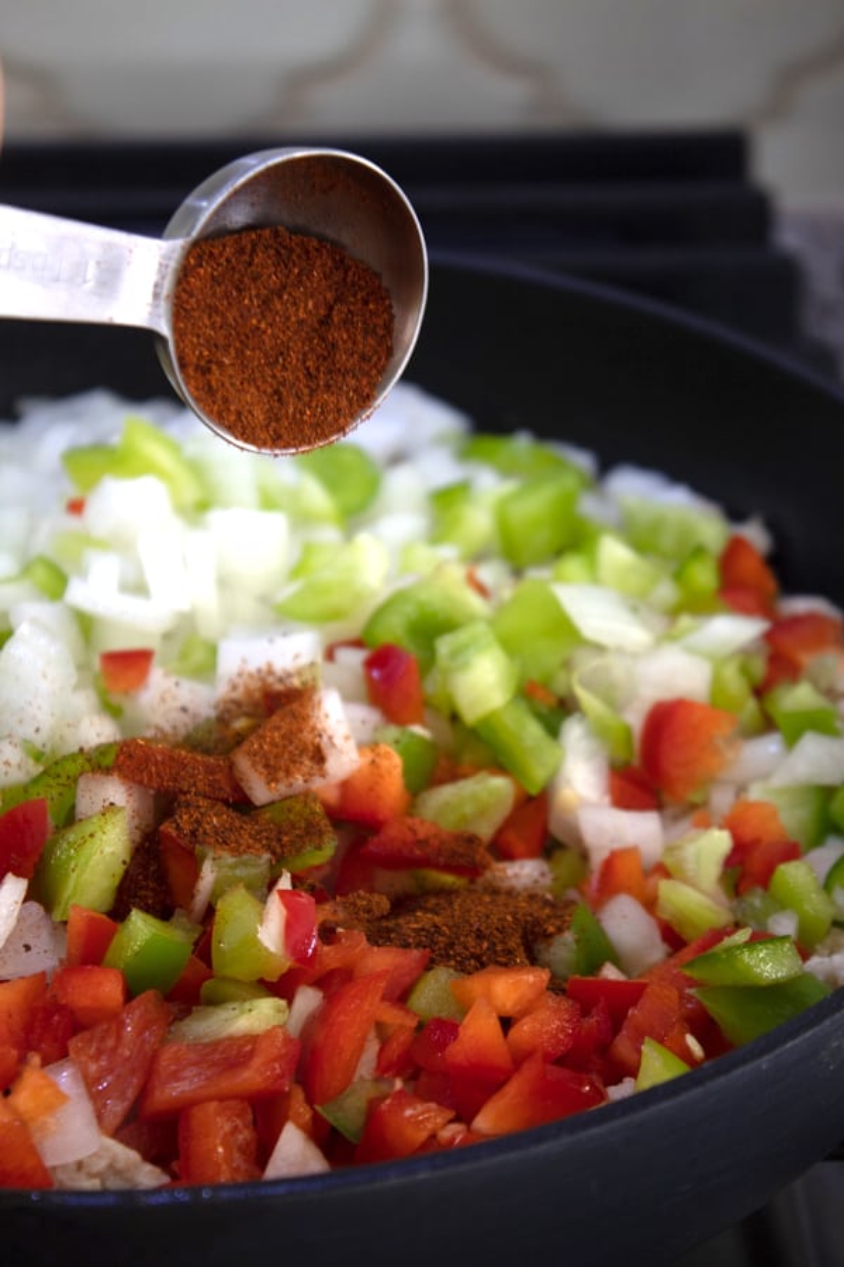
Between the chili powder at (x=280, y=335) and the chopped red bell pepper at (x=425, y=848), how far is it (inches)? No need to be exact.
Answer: 3
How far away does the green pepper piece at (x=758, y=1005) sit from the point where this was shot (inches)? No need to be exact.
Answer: 12
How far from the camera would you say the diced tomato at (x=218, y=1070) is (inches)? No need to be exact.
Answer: 11
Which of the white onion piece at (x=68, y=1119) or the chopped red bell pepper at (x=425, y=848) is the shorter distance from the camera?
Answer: white onion piece
